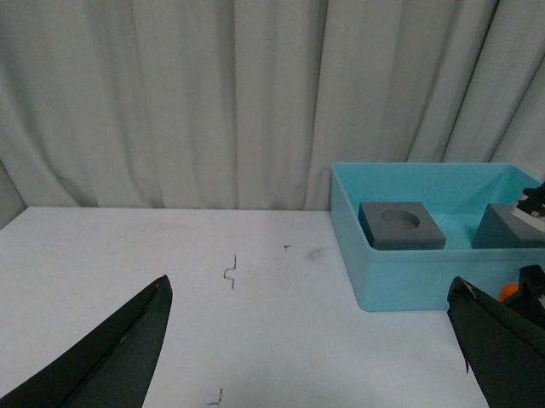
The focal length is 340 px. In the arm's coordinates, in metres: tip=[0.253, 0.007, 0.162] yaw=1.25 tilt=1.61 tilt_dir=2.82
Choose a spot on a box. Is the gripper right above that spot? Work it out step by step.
Box: pixel (400, 280)
Where the gripper would land: below the image
Gap right in the image: about 0.147 m
Gap up in the image: about 0.225 m
Image right, in the arm's axes = (cos(yaw), sin(yaw)) = (cos(1.25), sin(1.25)) = (0.315, 0.949)
Image up, in the arm's axes = (-sin(yaw), cos(yaw)) = (-0.949, 0.315)
Move = gap right * image right + gap up * image up = 0.147 * (0.315, 0.949) + 0.225 * (-0.949, 0.315) = (-0.167, 0.210) m
Goal = tip + move = (0.253, 0.007) + (-0.167, 0.210) = (0.086, 0.217) m
Length of the move = sqrt((-0.167)^2 + 0.210^2) = 0.268 m
Lined up (within 0.02 m)? 0.268 >= 0.02, so no
